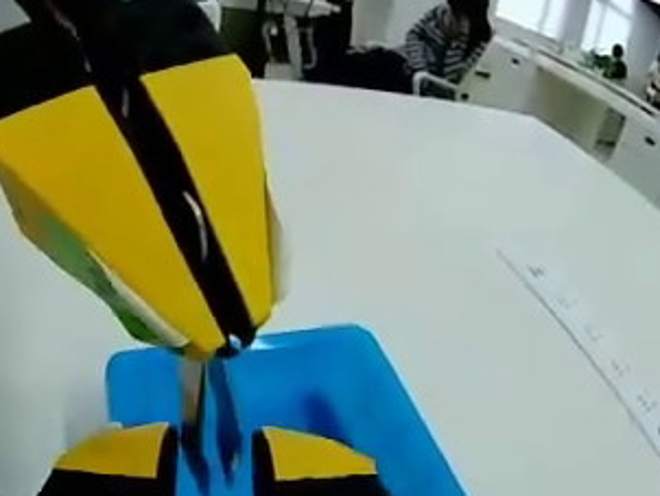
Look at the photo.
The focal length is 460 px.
What's the camera's distance to the desk at (505, 77)?
Answer:
2.90 m
Which of the two, the surface at (114, 164) or the surface at (492, 162), is further from the camera?
Answer:
The surface at (492, 162)
Q: distance between the surface at (376, 239) and the surface at (495, 81)?
Answer:
3.08 m
As seen in the photo, which lies farther from the camera: the surface at (230, 101) or the surface at (444, 38)?
Answer:
The surface at (444, 38)
i need the depth for the surface at (495, 81)
Answer:
3.00 m
What's the depth of the surface at (366, 14) in this frame?
Answer:
4.30 m
Estimate the distance between the camera and the surface at (376, 239).
Answer:
0.39 m
How far is it from the surface at (230, 101) over to the desk at (505, 77)?
Answer:
3.29 m
